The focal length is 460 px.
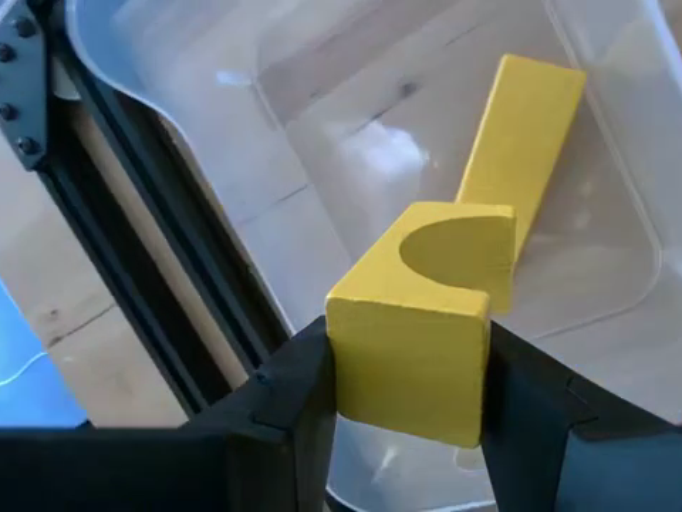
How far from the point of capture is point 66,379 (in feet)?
1.08

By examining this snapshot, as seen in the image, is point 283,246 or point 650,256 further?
point 283,246

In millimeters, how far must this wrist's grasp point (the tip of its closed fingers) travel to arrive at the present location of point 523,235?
85

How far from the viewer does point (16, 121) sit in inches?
9.83

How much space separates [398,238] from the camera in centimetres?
11.5

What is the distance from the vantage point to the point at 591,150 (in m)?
0.17

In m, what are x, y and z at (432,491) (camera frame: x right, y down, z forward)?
(0.049, 0.125, 0.240)

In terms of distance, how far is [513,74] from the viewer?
6.09 inches

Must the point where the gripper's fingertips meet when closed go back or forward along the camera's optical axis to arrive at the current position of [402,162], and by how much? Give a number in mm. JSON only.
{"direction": "forward", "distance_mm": 89}

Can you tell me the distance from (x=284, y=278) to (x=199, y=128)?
85 millimetres

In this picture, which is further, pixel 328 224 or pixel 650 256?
pixel 328 224

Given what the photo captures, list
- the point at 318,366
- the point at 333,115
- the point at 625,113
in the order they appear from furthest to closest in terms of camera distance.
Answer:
the point at 333,115, the point at 625,113, the point at 318,366

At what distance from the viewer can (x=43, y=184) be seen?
27.9cm

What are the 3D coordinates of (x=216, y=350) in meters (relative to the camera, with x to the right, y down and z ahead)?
(-0.071, 0.054, 0.267)

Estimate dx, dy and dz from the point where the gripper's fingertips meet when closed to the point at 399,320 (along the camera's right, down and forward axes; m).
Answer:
(-0.005, -0.008, -0.026)

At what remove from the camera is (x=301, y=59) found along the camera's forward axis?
202mm

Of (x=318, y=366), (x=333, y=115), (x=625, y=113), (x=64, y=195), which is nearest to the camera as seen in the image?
(x=318, y=366)

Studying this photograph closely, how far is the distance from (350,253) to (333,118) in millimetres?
62

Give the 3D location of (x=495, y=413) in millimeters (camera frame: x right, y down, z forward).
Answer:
(29, 29, 83)

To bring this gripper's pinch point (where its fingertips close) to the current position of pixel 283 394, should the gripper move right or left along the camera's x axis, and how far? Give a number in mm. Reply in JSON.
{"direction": "left", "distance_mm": 24}

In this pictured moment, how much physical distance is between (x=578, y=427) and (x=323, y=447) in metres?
0.04

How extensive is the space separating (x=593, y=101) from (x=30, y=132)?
10.59 inches

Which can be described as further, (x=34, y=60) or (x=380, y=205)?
(x=34, y=60)

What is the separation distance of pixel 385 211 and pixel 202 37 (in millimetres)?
118

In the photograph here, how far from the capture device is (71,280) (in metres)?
0.30

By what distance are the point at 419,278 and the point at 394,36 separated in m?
0.13

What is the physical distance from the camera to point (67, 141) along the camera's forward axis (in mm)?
254
